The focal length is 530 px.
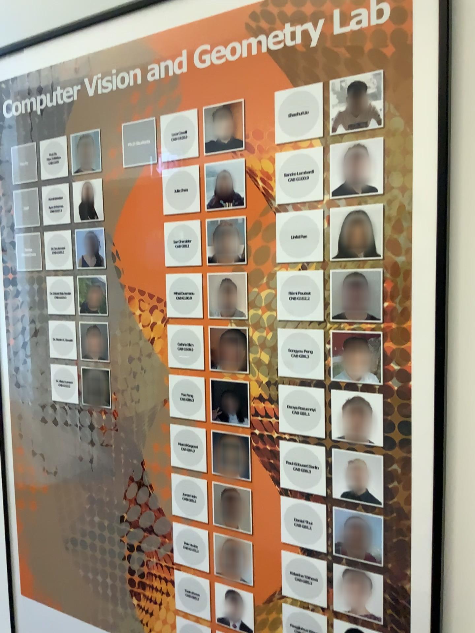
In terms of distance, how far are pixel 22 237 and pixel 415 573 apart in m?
0.94

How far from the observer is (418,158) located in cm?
69

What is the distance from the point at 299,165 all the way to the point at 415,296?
26 centimetres

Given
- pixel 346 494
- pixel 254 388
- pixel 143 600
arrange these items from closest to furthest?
pixel 346 494
pixel 254 388
pixel 143 600

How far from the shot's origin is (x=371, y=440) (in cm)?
75

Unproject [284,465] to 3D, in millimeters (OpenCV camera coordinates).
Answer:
(75, 243, 824)

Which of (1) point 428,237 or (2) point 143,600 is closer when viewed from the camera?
(1) point 428,237

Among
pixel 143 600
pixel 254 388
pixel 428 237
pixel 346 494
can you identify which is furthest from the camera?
pixel 143 600

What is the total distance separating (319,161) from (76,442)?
0.71 m

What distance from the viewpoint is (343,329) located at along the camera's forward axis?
0.76 meters

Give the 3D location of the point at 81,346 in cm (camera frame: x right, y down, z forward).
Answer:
(-30, 7, 103)

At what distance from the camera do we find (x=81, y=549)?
3.50 feet

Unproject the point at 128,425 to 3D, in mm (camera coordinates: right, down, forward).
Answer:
(-200, 215, 979)

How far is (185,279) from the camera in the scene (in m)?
0.89

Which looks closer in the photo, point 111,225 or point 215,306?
point 215,306

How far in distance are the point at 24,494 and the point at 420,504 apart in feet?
2.77

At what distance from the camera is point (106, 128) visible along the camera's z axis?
958 mm

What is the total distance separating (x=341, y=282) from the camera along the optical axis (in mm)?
758

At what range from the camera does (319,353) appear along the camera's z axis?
30.8 inches

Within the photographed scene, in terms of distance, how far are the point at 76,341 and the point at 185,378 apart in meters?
0.27

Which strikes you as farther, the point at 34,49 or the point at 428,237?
the point at 34,49

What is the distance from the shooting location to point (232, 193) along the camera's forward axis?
2.74ft

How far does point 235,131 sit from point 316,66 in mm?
153
